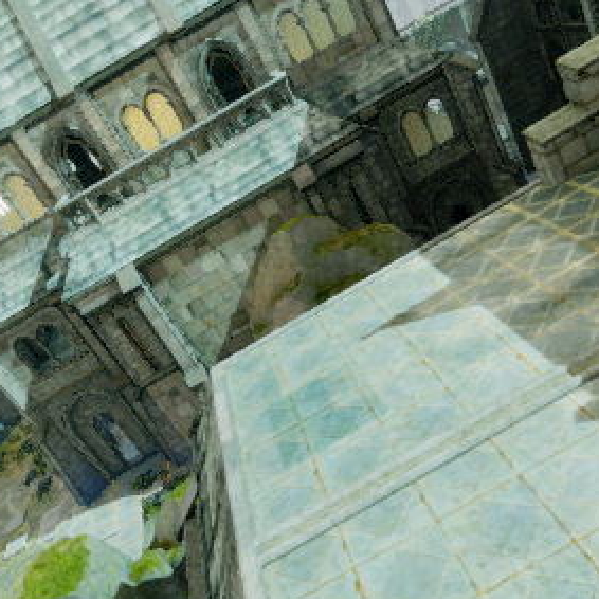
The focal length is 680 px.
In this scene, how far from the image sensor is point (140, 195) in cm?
2394

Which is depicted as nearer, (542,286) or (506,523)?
(506,523)

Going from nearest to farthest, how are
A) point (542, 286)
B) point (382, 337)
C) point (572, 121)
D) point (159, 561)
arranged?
point (542, 286)
point (382, 337)
point (572, 121)
point (159, 561)

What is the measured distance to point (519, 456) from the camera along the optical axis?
23.3 feet

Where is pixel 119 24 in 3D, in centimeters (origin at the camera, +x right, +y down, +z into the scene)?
(-636, -970, 2468)

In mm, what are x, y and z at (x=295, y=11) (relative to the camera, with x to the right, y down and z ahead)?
(-136, -10341, 25094)

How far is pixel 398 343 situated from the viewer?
399 inches

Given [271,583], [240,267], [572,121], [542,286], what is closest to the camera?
[271,583]

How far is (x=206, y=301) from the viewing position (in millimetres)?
24760

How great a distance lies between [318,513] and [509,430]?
239 centimetres

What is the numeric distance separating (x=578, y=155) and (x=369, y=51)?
1589cm

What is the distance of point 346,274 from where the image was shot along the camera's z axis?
2191 cm

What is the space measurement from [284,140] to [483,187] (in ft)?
29.6

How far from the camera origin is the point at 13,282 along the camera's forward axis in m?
25.8

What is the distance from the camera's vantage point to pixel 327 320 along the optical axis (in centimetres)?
1194

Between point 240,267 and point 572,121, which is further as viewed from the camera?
point 240,267

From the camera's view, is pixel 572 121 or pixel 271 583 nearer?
pixel 271 583

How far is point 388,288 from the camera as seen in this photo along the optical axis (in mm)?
11808

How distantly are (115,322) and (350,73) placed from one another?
12.7 metres

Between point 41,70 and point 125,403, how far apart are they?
12.8 m

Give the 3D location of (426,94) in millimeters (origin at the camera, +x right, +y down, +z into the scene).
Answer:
(4797, -7676, 25920)

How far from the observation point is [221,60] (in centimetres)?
3743

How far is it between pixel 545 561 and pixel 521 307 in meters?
4.21
